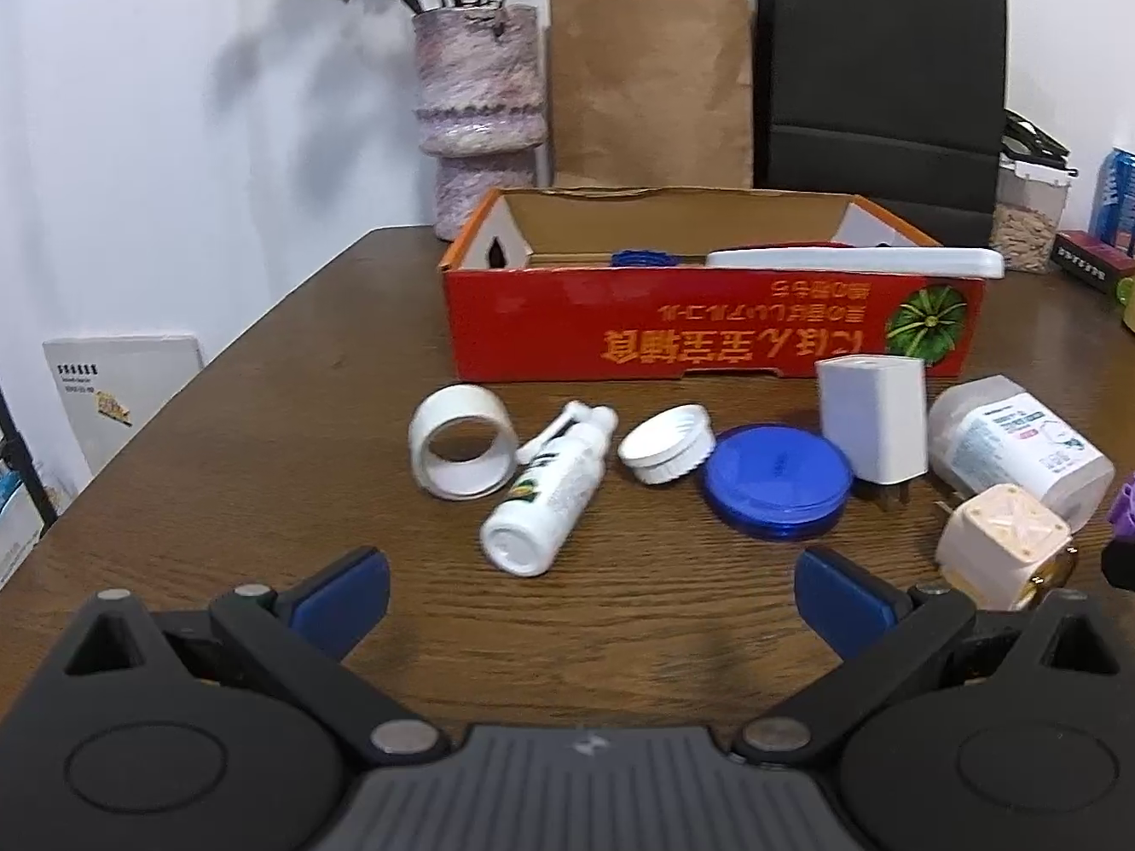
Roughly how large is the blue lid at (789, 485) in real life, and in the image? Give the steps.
Actual size ≈ 6.3 cm
Opposite edges: (705, 464), (846, 500)
Size in the image = √((846 − 705)² + (500 − 464)²) = 146 px
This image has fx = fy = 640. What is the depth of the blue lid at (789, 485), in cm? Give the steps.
Depth = focal length × actual size ÷ size in the image = 640 × 6.3 ÷ 146 = 27.6 cm
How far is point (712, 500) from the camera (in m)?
0.265
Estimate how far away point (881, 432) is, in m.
0.250
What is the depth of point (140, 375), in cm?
86.6
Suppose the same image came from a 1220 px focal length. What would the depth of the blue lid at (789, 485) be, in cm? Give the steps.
Depth = focal length × actual size ÷ size in the image = 1220 × 6.3 ÷ 146 = 52.6 cm
